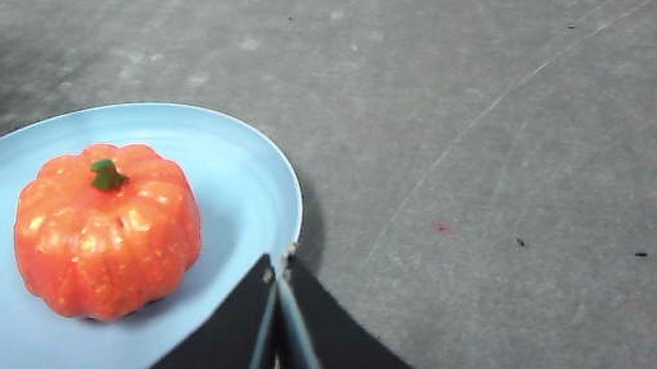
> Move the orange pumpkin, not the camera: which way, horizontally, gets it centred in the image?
right
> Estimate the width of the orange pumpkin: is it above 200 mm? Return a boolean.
false
